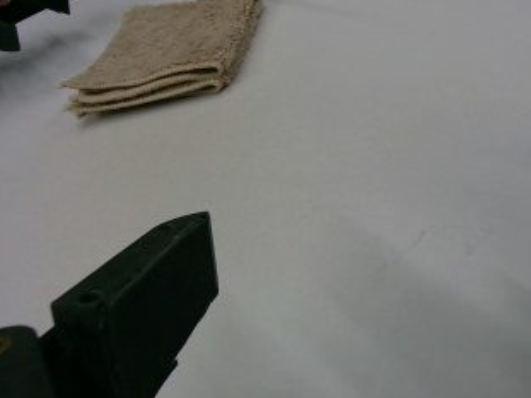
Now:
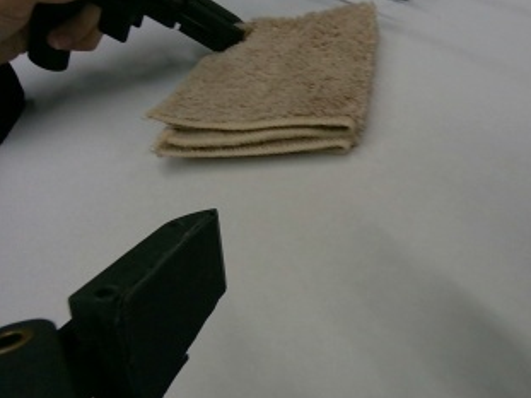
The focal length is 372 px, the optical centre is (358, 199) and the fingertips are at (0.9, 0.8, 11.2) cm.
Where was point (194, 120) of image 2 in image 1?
[101, 83]
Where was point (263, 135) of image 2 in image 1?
[153, 85]
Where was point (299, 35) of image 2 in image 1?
[195, 12]
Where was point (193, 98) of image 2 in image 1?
[103, 70]
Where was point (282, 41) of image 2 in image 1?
[181, 19]
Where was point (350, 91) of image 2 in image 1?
[221, 42]
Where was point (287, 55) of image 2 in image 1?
[182, 28]
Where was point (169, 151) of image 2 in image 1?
[81, 108]
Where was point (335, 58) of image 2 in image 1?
[218, 24]
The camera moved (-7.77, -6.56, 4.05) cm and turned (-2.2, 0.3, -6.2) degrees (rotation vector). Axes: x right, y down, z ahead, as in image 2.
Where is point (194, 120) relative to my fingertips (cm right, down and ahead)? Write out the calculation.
Same point in image 1: (101, 83)
Lens distortion: small
With the camera's turn undone = (101, 83) rotated by (2.2, -0.3, 6.2) degrees = (109, 39)
Parallax in x = 109 - 194 = -85 px
Pixels from centre = 109 - 358 = -249 px
Depth = (focal length · move right - pixels from centre · move ahead) / parallax = (372 · (-7.77) - (-249) · 4.05) / (-85) = (-2890.44 - (-1008.45)) / (-85) = -1881.99 / (-85) = 22.1 cm
Right of the camera = (x - centre x) · depth / focal length = (194 - 358) · 22.1 / 372 = -9.7 cm
Down from the camera = (y - centre y) · depth / focal length = (120 - 199) · 22.1 / 372 = -4.7 cm
From the fingertips = (right, down, depth) - fingertips = (-9.7, -4.7, 22.1) - (0.9, 0.8, 11.2) = (-10.6, -5.5, 10.9) cm
Between the fingers? no
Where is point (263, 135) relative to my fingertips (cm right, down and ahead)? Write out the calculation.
Same point in image 1: (153, 85)
Lens distortion: small
With the camera's turn undone = (153, 85) rotated by (2.2, -0.3, 6.2) degrees = (162, 47)
Parallax in x = 162 - 263 = -101 px
Pixels from centre = 162 - 358 = -196 px
Depth = (focal length · move right - pixels from centre · move ahead) / parallax = (372 · (-7.77) - (-196) · 4.05) / (-101) = (-2890.44 - (-793.8)) / (-101) = -2096.64 / (-101) = 20.8 cm
Right of the camera = (x - centre x) · depth / focal length = (263 - 358) · 20.8 / 372 = -5.3 cm
Down from the camera = (y - centre y) · depth / focal length = (135 - 199) · 20.8 / 372 = -3.6 cm
From the fingertips = (right, down, depth) - fingertips = (-5.3, -3.6, 20.8) - (0.9, 0.8, 11.2) = (-6.2, -4.4, 9.6) cm
Between the fingers? no
